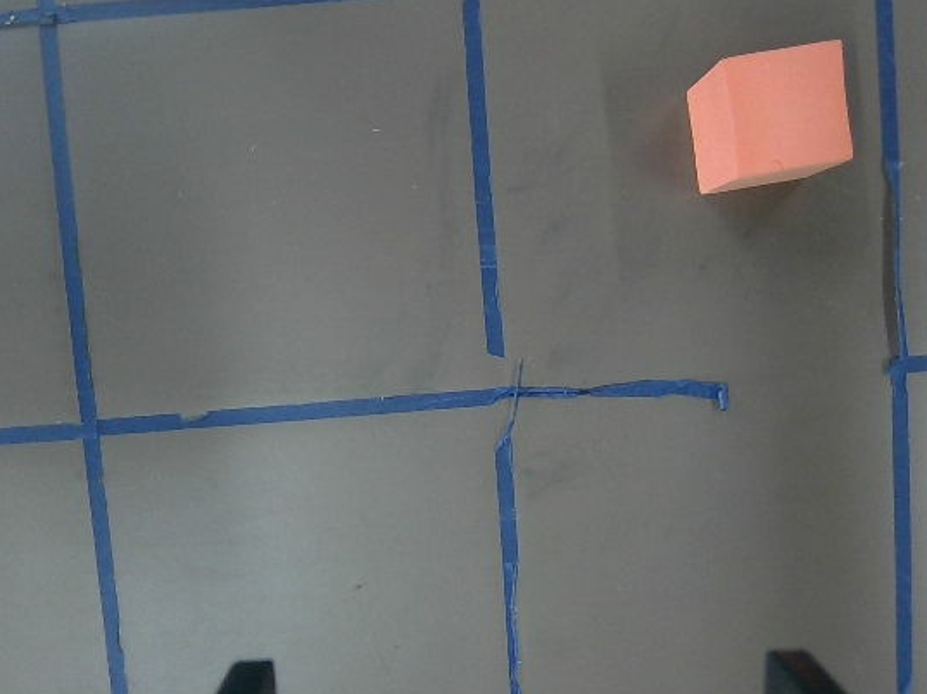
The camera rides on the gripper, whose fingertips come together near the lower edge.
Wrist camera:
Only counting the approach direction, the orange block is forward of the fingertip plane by 10 in.
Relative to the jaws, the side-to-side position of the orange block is 6 in to the right.
